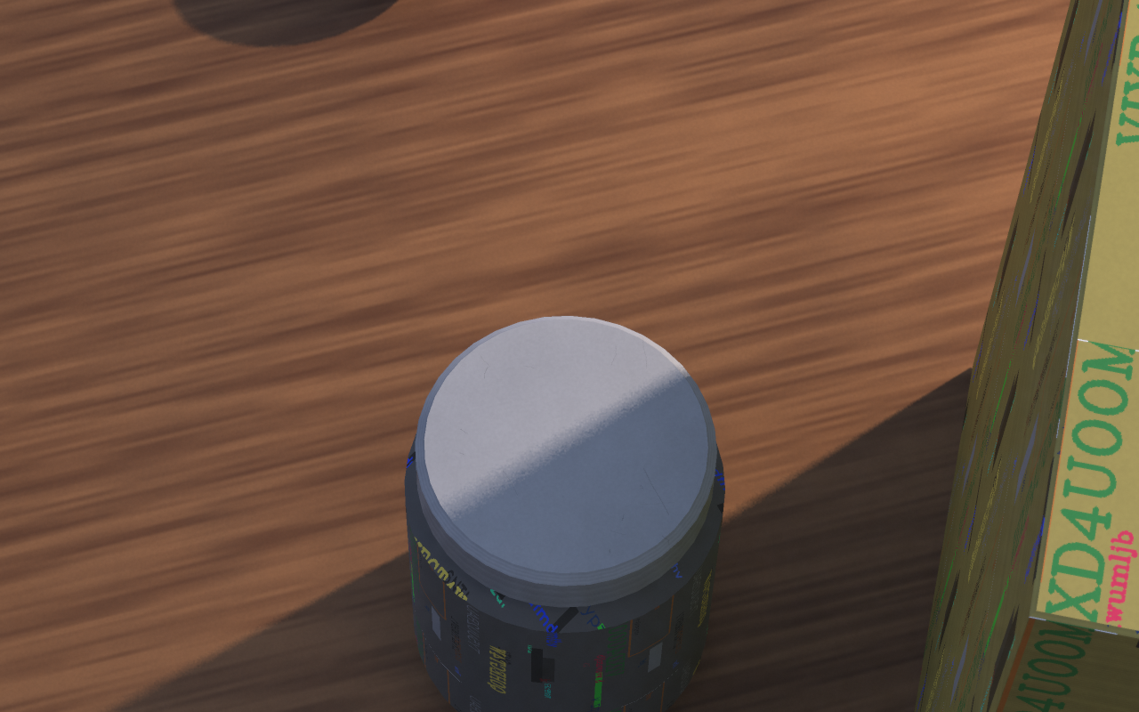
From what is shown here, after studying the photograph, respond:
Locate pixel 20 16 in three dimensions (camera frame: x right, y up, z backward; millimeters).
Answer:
(-144, 89, -837)

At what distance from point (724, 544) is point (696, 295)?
0.226 ft

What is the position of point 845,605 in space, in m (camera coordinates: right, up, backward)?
(0.066, -0.060, -0.760)

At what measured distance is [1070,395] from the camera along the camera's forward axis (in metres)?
0.455

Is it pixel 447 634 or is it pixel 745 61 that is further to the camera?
pixel 745 61

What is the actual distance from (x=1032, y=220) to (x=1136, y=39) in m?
0.152

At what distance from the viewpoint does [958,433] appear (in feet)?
2.568

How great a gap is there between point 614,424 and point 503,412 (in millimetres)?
24

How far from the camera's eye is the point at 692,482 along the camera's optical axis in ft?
2.198

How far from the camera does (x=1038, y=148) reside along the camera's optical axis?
2.186ft

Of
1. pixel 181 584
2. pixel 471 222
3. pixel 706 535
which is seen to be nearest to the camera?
pixel 706 535

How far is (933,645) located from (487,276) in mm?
159

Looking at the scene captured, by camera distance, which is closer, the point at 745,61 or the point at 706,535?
the point at 706,535

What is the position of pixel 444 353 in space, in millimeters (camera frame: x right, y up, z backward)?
(-31, 1, -791)

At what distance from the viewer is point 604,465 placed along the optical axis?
0.672 m

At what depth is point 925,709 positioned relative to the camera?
69.1 cm

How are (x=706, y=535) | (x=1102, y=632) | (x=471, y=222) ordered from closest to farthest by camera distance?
(x=1102, y=632) < (x=706, y=535) < (x=471, y=222)

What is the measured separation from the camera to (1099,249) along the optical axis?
46.7 cm

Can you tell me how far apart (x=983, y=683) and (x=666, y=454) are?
6.79 inches

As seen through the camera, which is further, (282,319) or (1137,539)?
(282,319)

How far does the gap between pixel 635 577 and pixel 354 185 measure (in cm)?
18.7

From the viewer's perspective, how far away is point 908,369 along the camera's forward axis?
791 mm

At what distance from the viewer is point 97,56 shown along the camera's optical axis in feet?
2.727
